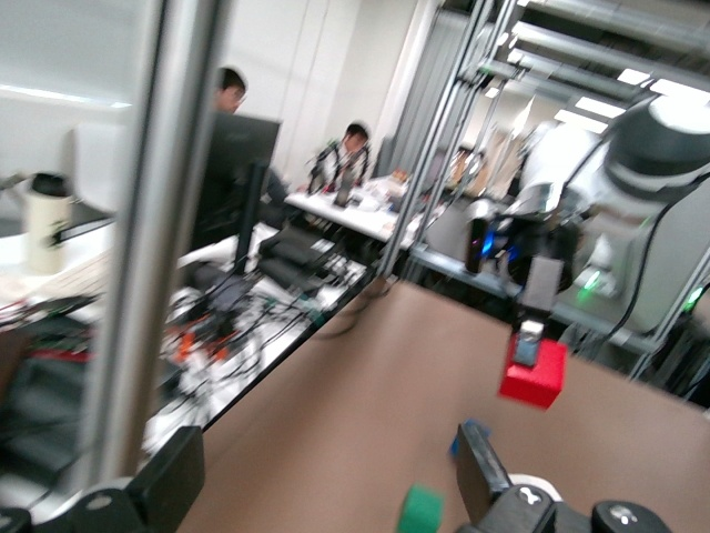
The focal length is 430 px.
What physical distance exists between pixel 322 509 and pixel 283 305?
0.538 m

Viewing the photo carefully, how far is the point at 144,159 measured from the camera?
0.719ft

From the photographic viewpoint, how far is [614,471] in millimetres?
877

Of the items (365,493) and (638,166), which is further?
(365,493)

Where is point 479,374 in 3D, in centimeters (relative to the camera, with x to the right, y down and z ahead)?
(30.4, 25.9, 107.4)

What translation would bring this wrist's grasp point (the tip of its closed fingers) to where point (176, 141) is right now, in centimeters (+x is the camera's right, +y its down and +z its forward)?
(-8.3, -12.9, 5.5)

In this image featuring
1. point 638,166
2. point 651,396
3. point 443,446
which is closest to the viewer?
point 638,166

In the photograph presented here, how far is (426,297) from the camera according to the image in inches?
57.90

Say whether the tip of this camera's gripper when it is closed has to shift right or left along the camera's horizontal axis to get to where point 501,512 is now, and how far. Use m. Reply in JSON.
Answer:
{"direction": "right", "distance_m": 0.044}

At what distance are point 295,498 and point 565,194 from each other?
520mm

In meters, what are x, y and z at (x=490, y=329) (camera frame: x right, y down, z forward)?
(0.427, 0.187, 1.385)

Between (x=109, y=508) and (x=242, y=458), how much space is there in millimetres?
564

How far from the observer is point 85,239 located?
105.8 cm

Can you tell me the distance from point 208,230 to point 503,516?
955 mm

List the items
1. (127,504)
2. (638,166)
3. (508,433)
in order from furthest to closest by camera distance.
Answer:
(508,433) → (638,166) → (127,504)

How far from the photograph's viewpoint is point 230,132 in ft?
3.019

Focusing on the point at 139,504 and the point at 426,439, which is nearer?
the point at 139,504

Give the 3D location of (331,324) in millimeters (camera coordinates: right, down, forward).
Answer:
(-68, 132, 1065)

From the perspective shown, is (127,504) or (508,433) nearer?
(127,504)

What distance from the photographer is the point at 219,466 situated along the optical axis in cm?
58.7

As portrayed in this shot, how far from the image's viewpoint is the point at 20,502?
463 millimetres

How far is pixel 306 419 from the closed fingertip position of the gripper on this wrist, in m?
0.602

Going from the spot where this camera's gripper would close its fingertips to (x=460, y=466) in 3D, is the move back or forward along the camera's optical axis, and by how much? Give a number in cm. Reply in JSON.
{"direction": "back", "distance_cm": 1.9}

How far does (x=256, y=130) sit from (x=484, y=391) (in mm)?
819

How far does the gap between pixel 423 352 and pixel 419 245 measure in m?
1.041

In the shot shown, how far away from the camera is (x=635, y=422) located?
3.620ft

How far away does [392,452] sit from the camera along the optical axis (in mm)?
723
